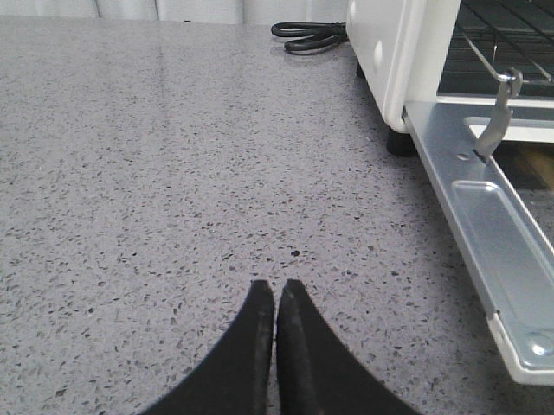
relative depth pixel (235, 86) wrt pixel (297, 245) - 0.17 m
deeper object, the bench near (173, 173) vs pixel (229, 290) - The bench near (173, 173)
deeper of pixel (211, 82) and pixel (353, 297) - Pixel (211, 82)
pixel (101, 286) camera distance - 0.18 m
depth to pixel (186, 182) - 0.24 m
